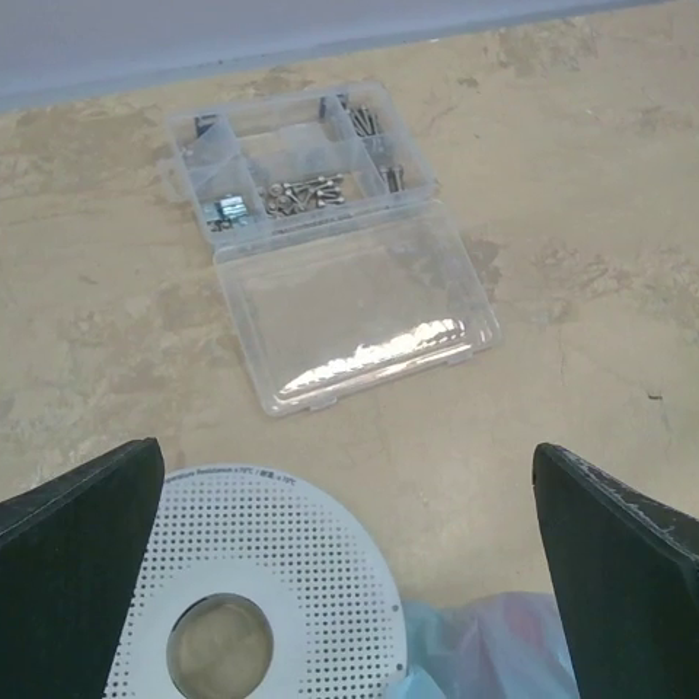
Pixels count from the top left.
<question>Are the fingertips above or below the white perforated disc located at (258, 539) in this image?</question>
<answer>Above</answer>
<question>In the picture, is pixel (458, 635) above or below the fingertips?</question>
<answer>Below</answer>
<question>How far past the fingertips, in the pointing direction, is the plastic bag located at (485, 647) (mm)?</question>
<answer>21 mm</answer>
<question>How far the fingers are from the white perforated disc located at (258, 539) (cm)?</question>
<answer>22.6 cm</answer>
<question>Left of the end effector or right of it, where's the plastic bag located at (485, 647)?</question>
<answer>Right</answer>
